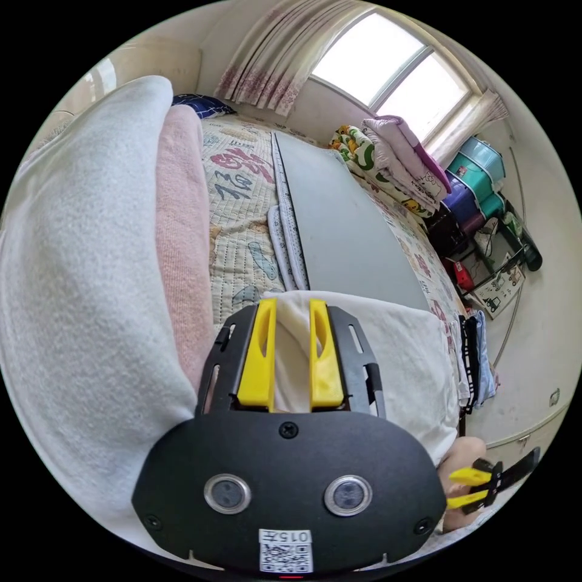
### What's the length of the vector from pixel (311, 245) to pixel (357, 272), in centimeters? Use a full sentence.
The segment joining pixel (311, 245) and pixel (357, 272) has a length of 10.8cm.

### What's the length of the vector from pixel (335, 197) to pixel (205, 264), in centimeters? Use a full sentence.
The segment joining pixel (335, 197) and pixel (205, 264) has a length of 51.7cm.

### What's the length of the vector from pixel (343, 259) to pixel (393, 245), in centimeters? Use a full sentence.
The segment joining pixel (343, 259) and pixel (393, 245) has a length of 34.8cm.

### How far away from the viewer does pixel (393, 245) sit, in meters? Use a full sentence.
Pixel (393, 245) has a depth from the camera of 0.527m.

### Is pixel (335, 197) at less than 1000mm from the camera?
Yes.

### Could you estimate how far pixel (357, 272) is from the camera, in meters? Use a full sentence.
The estimated depth of pixel (357, 272) from the camera is 0.325m.

